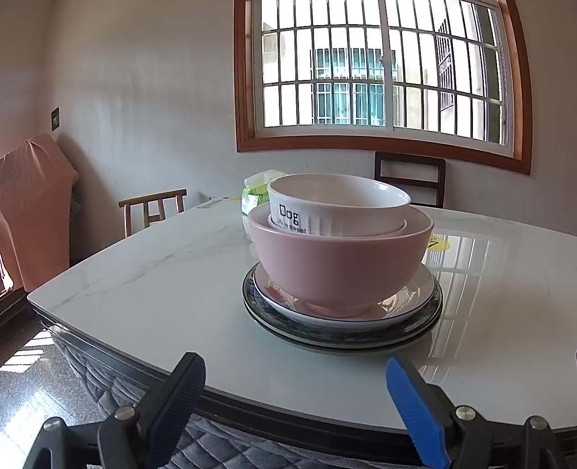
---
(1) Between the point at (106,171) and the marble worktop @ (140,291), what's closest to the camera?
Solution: the marble worktop @ (140,291)
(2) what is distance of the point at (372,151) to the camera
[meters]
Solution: 1.26 m
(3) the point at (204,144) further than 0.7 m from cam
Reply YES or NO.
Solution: YES
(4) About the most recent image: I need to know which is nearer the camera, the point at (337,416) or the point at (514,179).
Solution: the point at (337,416)
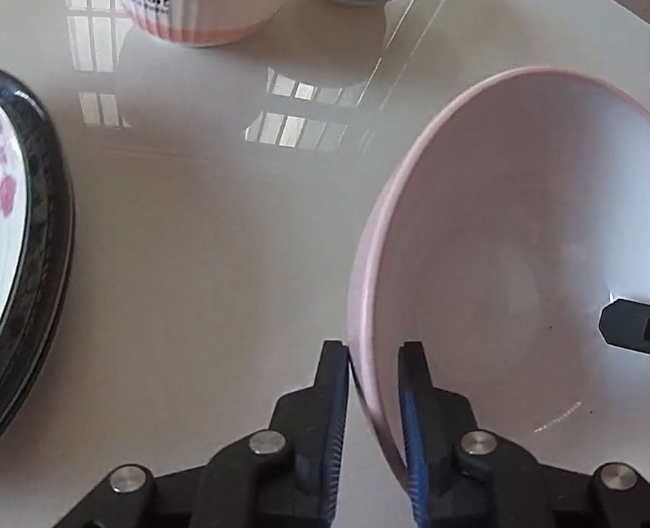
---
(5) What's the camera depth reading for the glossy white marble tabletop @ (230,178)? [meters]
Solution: 0.21 m
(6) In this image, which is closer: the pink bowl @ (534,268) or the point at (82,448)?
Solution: the point at (82,448)
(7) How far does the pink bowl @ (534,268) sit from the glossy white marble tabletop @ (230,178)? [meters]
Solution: 0.14 m
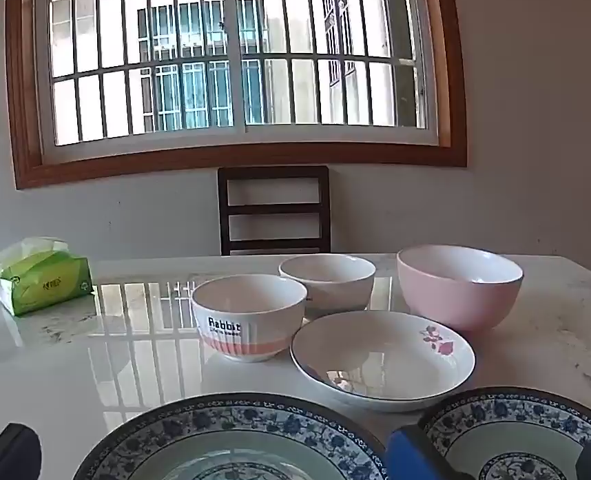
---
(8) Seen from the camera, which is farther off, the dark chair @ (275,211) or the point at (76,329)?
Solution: the dark chair @ (275,211)
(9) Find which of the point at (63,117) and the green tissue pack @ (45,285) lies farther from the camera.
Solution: the point at (63,117)
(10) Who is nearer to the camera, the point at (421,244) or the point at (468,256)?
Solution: the point at (468,256)
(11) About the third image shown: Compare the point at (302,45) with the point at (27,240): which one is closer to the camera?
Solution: the point at (27,240)
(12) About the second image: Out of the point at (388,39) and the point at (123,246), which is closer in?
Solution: the point at (123,246)
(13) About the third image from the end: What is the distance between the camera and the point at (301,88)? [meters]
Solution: 1.45 m
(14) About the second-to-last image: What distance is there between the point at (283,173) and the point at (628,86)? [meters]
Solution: 0.42 m
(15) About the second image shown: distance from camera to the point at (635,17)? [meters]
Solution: 0.53 m
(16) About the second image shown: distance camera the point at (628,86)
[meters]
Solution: 0.39 m
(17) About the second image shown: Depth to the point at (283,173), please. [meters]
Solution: 0.22 m
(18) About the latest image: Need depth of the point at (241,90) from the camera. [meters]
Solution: 1.40 m
